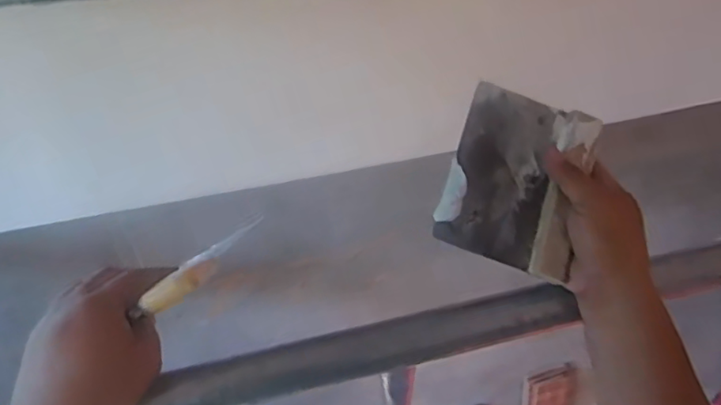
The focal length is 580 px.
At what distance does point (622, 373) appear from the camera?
1.510 feet

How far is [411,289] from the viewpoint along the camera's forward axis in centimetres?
187.7

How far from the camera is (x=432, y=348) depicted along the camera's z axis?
477 mm

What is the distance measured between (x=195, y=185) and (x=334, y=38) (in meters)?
0.374

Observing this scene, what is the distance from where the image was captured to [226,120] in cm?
105.6

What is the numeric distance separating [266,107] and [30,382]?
0.747 meters

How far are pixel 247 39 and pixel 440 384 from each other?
1.879 m

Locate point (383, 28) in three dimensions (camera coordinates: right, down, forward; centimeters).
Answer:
(3.9, -30.5, 102.1)

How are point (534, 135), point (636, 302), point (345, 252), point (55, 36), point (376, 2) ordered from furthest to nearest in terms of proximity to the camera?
point (345, 252)
point (376, 2)
point (55, 36)
point (534, 135)
point (636, 302)

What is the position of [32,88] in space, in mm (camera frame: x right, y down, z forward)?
(-529, -184, 940)

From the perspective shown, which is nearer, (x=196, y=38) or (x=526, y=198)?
(x=526, y=198)

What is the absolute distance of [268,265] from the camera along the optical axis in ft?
5.880

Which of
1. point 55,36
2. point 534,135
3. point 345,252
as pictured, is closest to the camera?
point 534,135

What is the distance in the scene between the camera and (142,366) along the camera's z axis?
414 mm

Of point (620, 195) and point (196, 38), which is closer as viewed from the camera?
point (620, 195)

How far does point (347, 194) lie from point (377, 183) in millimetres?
95

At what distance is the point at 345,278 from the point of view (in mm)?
1867

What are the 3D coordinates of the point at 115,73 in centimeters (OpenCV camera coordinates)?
(-40.2, -21.1, 96.0)

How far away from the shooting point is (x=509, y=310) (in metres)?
0.482

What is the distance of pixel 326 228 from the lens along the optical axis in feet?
5.839

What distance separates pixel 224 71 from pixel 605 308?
76.6 centimetres

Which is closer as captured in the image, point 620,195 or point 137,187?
point 620,195

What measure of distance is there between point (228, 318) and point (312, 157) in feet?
2.883
